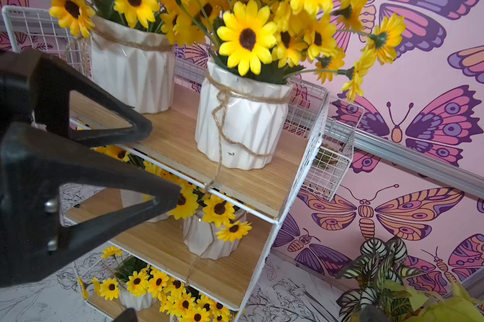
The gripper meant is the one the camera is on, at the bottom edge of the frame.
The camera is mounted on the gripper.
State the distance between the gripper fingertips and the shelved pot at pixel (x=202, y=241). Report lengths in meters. Roughly 0.224 m.
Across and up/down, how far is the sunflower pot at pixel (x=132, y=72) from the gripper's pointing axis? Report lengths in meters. 0.125 m left, 0.088 m up.
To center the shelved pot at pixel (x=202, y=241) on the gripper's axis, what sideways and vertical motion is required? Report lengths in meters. 0.066 m left, 0.106 m down.
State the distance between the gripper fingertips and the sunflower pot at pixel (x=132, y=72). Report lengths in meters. Roughly 0.253 m.
